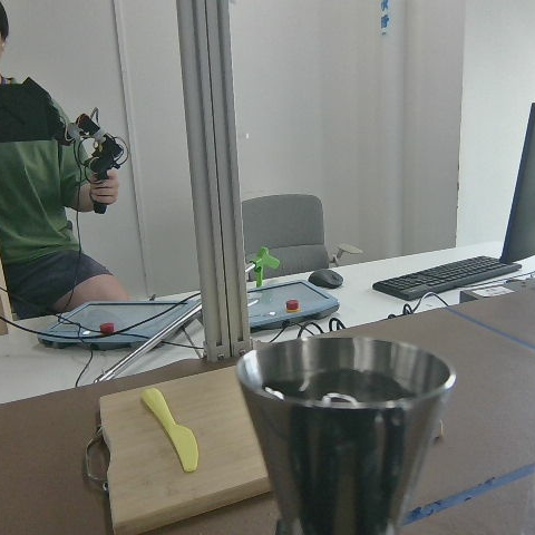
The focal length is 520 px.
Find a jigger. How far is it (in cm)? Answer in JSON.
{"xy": [337, 451], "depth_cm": 17.7}
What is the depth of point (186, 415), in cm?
57.4
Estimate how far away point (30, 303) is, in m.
1.45
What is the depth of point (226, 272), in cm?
71.3
